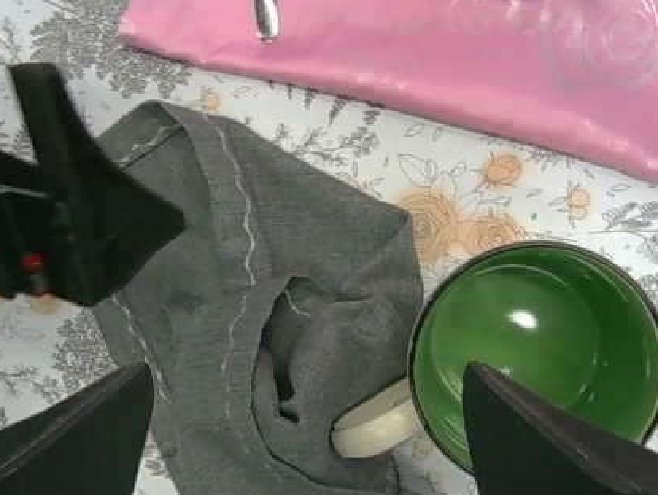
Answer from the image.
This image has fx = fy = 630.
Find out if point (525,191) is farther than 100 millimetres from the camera yes
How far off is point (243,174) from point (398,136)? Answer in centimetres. Around 9.3 centimetres.
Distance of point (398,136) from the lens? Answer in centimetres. Around 37.5 centimetres.
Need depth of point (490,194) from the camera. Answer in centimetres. I'd say 36.3 centimetres.
